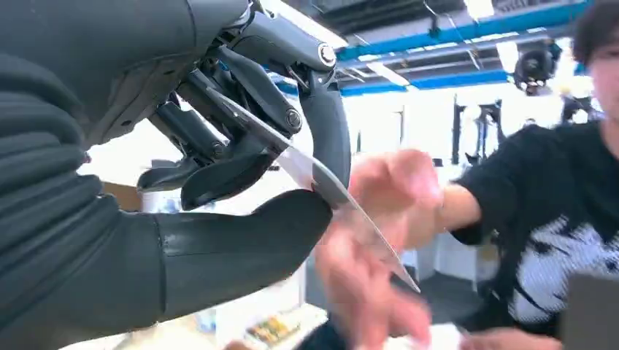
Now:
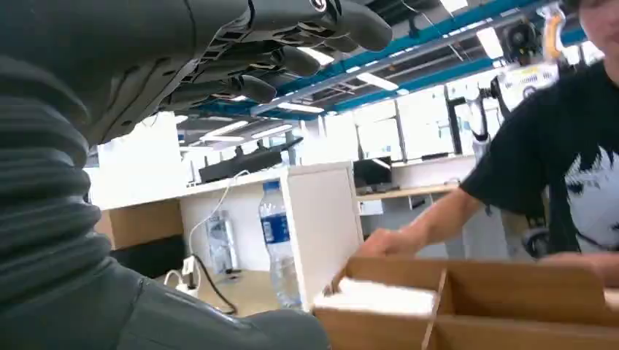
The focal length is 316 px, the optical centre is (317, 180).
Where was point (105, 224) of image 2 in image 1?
hidden
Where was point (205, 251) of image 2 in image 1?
hidden
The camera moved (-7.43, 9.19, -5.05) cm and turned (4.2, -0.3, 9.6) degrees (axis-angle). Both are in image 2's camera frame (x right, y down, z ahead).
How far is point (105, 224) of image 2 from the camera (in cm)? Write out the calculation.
Match in image 1: hidden, so can't triangulate
Depth by eye ~ 94.9 cm
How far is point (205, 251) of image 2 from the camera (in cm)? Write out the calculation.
Match in image 1: hidden, so can't triangulate
Depth by eye ~ 99.9 cm
